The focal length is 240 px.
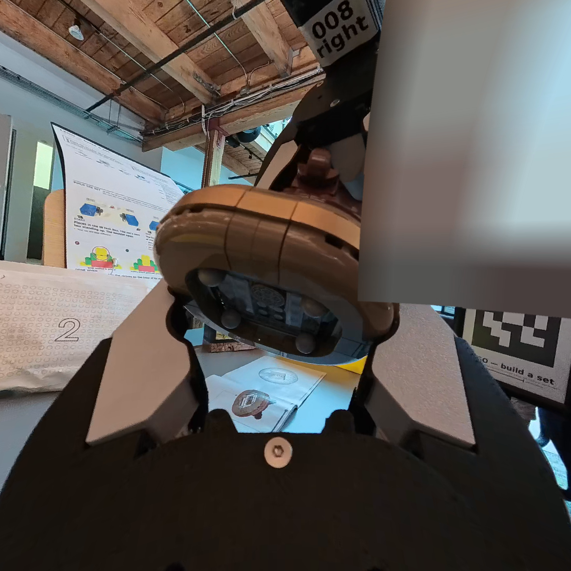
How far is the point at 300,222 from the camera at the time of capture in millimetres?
64

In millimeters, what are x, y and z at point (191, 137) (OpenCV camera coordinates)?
(-1431, -2269, 3667)

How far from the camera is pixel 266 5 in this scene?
2263mm

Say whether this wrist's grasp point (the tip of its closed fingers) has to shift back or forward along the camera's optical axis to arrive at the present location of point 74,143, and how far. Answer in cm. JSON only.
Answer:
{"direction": "forward", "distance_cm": 38.3}

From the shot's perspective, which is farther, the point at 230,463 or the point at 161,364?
the point at 161,364

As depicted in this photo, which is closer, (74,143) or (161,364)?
(161,364)

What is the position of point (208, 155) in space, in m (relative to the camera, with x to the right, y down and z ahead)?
(-1.099, -1.845, 3.412)

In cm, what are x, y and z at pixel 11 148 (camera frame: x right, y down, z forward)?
(-343.2, -171.3, 300.4)

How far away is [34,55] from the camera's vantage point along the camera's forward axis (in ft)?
9.984

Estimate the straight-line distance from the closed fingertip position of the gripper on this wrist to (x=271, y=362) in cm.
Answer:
51.5

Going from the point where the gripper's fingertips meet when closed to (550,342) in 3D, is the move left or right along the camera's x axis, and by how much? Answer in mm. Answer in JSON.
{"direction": "right", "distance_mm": 563}

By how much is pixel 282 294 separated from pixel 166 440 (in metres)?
0.055

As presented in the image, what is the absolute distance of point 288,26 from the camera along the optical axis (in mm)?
2426

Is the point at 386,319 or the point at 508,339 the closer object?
the point at 386,319

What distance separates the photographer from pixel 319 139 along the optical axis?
15.8 centimetres

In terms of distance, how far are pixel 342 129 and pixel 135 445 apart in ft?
0.588

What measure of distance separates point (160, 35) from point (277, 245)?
3989 millimetres

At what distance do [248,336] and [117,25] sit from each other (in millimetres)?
3785

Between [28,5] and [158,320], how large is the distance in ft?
15.498

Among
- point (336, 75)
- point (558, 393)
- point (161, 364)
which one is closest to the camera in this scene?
point (161, 364)

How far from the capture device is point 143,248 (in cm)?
55.9

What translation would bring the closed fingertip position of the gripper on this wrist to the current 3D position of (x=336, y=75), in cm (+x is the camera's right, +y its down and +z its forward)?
(3.5, -12.5, 0.7)

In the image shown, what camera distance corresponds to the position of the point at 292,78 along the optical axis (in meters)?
2.615

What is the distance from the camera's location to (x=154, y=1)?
92.83 inches

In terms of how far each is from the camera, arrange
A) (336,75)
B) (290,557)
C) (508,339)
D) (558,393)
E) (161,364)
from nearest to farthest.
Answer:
(290,557)
(161,364)
(336,75)
(558,393)
(508,339)

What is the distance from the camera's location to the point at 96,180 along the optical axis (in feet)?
1.670

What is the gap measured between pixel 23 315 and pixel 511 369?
960 mm
